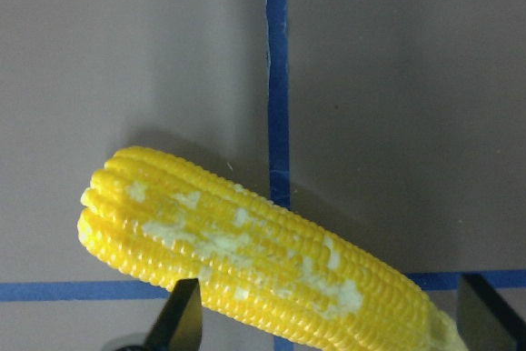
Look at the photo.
- The gripper tips — how far from the corn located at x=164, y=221? Reply in plain English.
- Around 0.067 m to the corn.
